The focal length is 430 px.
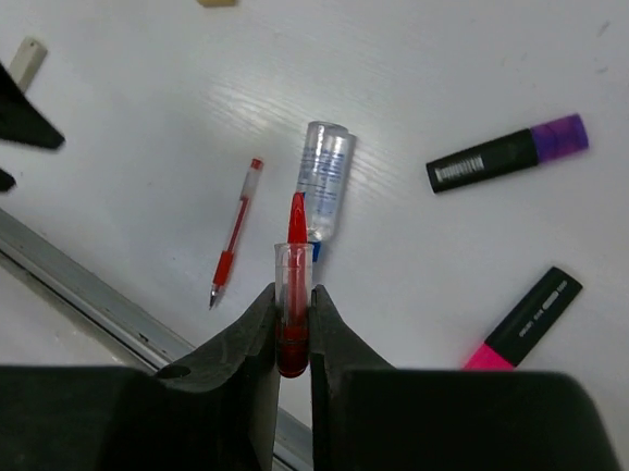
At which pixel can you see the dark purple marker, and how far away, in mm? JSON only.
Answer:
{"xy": [508, 155], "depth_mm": 294}

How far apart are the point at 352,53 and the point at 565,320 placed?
25.5 centimetres

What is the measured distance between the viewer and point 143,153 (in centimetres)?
39.8

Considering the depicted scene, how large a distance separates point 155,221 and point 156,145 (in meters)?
0.070

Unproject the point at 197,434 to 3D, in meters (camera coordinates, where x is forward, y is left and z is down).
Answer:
(0.052, 0.014, 0.024)

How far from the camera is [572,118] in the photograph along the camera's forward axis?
0.285 m

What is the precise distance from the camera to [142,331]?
1.346ft

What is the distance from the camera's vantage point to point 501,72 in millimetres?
308

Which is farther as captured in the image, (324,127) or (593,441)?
(324,127)

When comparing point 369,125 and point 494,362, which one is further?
point 369,125

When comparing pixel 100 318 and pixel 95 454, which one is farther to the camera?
pixel 100 318

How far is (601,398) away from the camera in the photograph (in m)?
0.294

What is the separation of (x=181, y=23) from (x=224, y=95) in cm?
8.2

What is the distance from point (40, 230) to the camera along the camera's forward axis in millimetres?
438

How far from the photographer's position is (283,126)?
0.357m

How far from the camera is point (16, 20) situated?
1.440 feet

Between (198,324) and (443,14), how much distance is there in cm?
32.5

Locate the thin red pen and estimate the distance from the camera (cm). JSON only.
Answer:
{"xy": [234, 233], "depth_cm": 36.9}

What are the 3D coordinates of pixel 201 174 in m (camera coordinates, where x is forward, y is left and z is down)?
(0.380, 0.100, -0.054)

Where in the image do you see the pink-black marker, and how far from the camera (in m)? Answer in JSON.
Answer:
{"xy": [523, 318], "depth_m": 0.295}

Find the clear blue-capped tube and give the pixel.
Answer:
(322,176)

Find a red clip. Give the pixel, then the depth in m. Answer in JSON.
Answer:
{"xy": [295, 296], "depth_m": 0.121}
